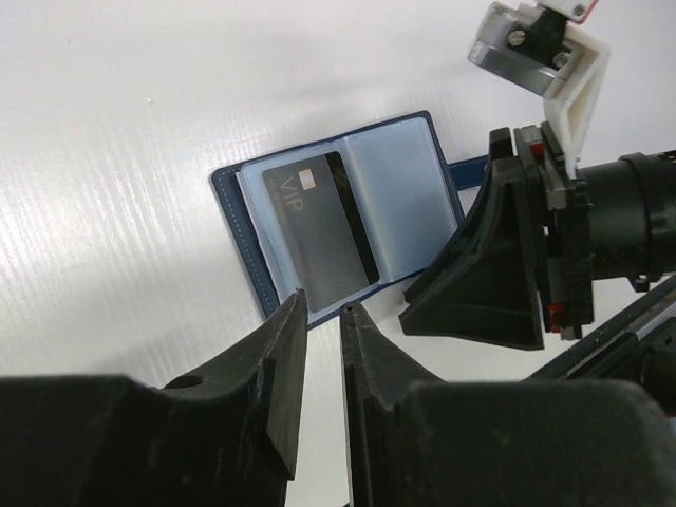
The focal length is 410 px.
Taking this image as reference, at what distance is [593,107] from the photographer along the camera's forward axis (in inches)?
6.56

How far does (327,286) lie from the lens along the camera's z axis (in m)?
0.25

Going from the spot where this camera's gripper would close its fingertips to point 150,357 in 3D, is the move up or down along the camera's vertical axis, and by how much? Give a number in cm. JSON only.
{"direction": "down", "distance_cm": 3.1}

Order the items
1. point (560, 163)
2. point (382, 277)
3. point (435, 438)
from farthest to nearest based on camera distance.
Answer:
1. point (382, 277)
2. point (560, 163)
3. point (435, 438)

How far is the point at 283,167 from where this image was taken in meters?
0.24

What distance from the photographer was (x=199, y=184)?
0.725 ft

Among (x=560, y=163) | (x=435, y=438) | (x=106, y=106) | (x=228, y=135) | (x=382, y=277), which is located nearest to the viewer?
(x=435, y=438)

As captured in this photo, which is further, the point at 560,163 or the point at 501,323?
the point at 501,323

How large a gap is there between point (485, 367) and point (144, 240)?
263 mm

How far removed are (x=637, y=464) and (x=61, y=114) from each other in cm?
23.6

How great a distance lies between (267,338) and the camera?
0.10 metres

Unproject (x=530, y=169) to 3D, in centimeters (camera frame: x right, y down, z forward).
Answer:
(8.0, -3.8, 17.4)

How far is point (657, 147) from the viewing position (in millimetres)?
484

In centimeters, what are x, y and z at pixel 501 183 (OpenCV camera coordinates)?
(6.9, -3.2, 17.8)

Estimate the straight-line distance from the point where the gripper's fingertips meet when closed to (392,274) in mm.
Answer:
125

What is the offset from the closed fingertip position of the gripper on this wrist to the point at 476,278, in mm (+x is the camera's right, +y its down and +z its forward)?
(77, -9, 64)

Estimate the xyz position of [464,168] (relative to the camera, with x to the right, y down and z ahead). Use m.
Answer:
(0.093, -0.068, 0.312)

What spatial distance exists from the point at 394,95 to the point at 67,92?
19.6cm

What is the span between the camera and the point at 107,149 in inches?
7.86

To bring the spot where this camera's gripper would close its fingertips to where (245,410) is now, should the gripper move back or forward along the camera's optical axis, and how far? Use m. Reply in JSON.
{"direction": "back", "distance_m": 0.082}

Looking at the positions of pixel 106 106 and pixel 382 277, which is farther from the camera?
pixel 382 277

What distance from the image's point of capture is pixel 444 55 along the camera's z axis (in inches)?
12.38

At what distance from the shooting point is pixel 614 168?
18.9 cm

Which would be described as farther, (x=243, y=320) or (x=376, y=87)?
(x=376, y=87)

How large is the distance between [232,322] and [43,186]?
4.33 inches

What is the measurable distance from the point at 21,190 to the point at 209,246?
0.09 m

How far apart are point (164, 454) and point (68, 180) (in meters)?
0.19
